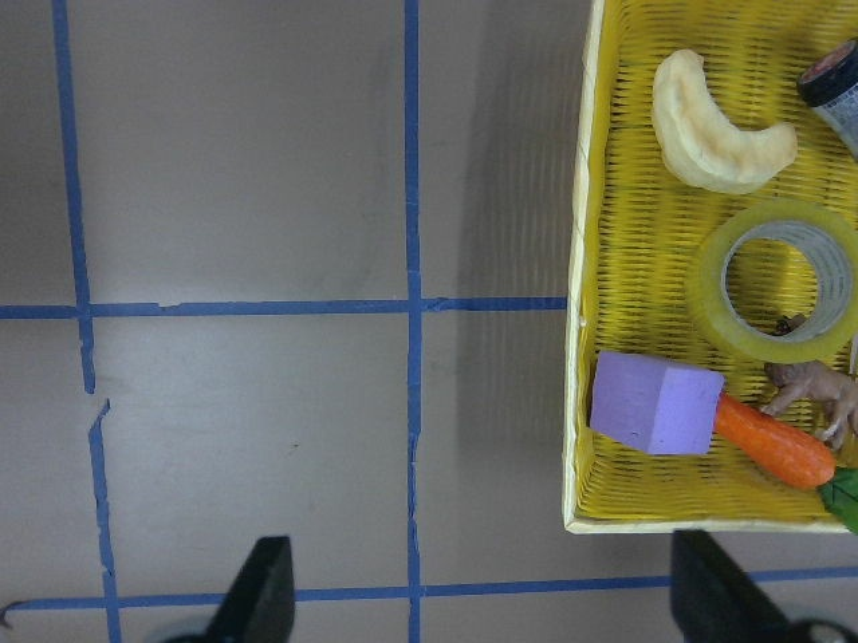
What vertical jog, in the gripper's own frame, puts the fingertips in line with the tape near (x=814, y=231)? 93 mm up
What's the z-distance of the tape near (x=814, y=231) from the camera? 413 mm
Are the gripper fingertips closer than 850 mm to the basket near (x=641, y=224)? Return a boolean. true
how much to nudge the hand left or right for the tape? 240 mm right
